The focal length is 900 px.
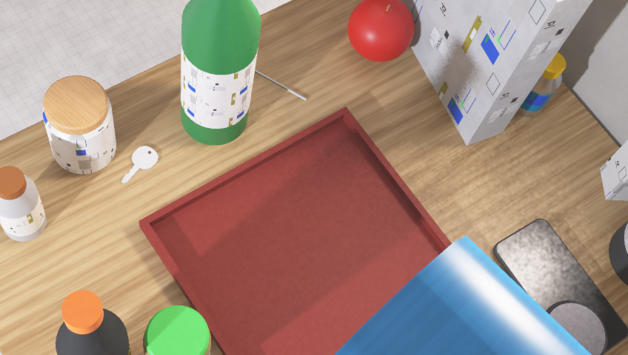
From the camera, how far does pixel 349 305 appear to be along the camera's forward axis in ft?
3.125

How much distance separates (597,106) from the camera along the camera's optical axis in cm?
109.5

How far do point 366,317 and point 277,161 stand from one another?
0.202 meters

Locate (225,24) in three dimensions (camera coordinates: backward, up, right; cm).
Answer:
(-82.7, 14.0, -8.1)

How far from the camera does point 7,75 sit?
68.65 inches

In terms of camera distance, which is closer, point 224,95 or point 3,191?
point 3,191

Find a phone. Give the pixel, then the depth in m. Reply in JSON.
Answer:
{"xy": [555, 274], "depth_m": 0.995}

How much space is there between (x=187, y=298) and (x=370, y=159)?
10.39 inches

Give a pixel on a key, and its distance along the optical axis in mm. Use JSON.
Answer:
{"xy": [141, 161], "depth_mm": 991}

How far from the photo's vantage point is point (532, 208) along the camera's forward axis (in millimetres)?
1036

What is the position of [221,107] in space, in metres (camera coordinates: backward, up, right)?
(-0.938, 0.073, -0.097)

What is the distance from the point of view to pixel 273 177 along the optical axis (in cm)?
100.4

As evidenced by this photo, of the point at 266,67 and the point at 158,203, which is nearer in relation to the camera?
the point at 158,203

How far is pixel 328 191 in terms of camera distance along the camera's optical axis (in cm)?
100.6

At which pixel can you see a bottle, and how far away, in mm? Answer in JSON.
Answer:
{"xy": [20, 205], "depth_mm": 870}

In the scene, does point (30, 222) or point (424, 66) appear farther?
point (424, 66)

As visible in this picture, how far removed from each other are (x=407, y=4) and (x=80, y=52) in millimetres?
914

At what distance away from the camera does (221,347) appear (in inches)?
35.51

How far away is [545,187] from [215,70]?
421 mm

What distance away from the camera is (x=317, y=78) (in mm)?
1072
